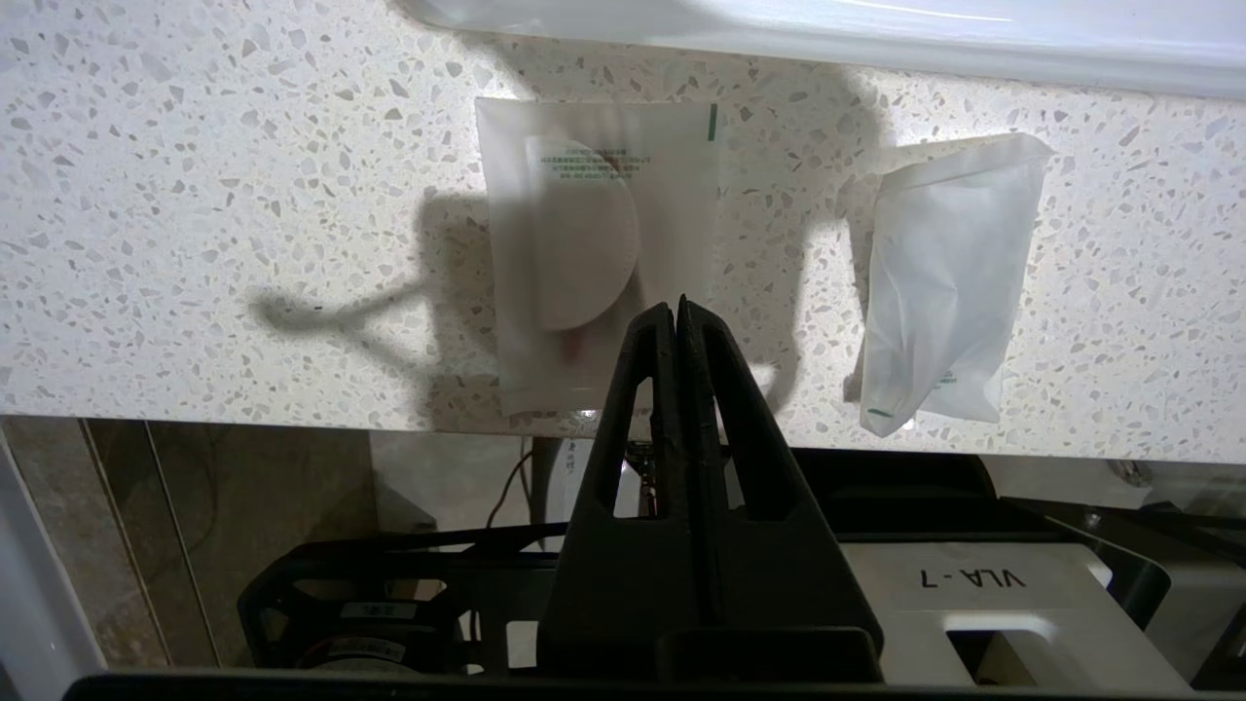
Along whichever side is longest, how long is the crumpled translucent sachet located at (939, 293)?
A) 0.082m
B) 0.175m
A) 0.082m

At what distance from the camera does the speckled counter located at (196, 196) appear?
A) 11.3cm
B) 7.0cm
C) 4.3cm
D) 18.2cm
D) 18.2cm

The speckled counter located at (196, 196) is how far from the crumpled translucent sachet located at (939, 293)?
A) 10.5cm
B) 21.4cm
B) 21.4cm

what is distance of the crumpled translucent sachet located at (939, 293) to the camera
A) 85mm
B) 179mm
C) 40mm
B) 179mm

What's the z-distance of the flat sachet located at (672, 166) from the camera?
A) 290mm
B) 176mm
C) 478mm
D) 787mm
B) 176mm

